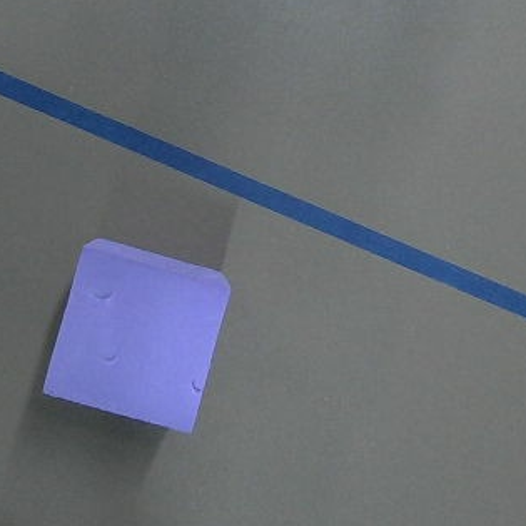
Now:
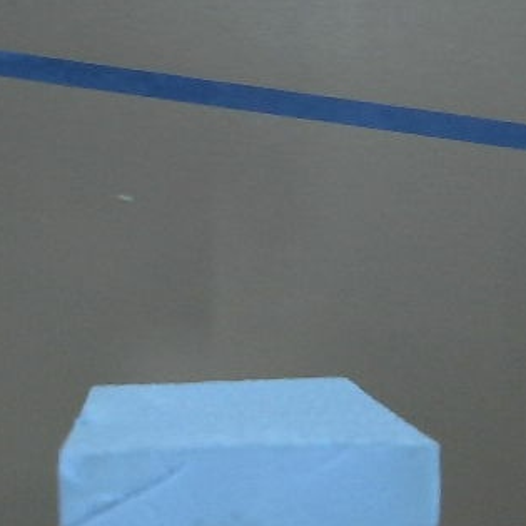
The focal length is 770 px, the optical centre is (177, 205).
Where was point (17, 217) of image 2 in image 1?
out of view
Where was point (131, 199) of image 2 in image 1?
out of view
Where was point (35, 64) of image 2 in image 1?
out of view
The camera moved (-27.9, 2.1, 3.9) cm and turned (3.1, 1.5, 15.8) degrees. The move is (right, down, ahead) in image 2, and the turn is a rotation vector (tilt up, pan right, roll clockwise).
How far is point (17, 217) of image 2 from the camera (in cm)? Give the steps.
Match in image 1: out of view, so can't triangulate
Depth by eye ~ 31.4 cm
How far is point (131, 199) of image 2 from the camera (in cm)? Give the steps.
Match in image 1: out of view, so can't triangulate
Depth by eye ~ 31.7 cm
